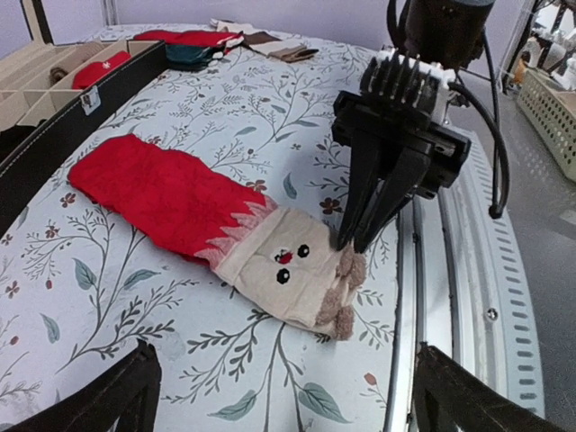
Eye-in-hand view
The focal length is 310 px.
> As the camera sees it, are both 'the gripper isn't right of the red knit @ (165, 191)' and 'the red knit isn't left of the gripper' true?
no
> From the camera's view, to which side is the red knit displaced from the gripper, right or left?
left
